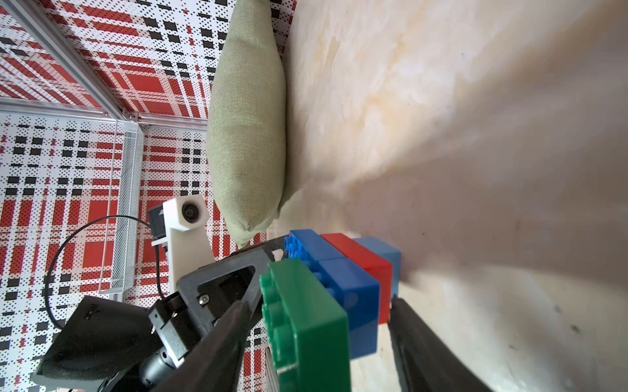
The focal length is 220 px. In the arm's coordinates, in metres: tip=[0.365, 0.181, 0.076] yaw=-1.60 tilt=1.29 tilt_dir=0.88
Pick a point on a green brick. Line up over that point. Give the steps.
Green brick: pixel (306, 322)
Spot straight below the gripper: (438, 301)
Gap right in the picture ~ 0.029 m, ignoring height (the point only appears left of the landing spot because of the viewpoint)
Gap up in the picture ~ 0.009 m, ignoring height (the point only appears below the landing spot because of the viewpoint)
Picture right, in the arm's axes = (cos(yaw), sin(yaw)) = (cos(-1.60), sin(-1.60)) = (-0.029, -1.000)
Picture up, in the arm's axes = (-sin(yaw), cos(yaw)) = (1.000, -0.029)
Move = gap right * picture right + gap up * picture up = 0.029 * (-0.029, -1.000) + 0.009 * (1.000, -0.029) = (0.008, -0.029) m
New position = tip + move = (0.365, 0.181) + (0.008, -0.029) = (0.373, 0.152) m
Distance to move = sqrt(0.008**2 + (-0.029)**2) = 0.030 m
Already lined up (within 0.02 m)? 0.030 >= 0.02, so no
